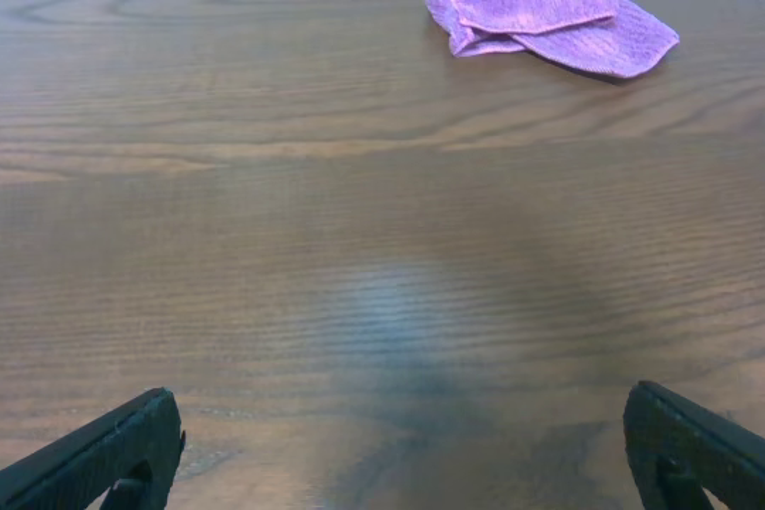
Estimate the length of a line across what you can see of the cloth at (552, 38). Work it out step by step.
True span: about 17.3 cm
Opposite edges: (449, 38), (677, 38)
Span in the image = 677 - 449 = 228 px
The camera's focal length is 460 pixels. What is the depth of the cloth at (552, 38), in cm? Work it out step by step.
Depth = focal length * true span / span in the image = 460 * 17.3 / 228 = 34.9 cm
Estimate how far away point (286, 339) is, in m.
0.23
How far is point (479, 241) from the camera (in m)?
0.26
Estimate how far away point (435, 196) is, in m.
0.28
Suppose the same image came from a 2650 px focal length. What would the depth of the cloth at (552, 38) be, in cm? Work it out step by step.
Depth = focal length * true span / span in the image = 2650 * 17.3 / 228 = 201.1 cm
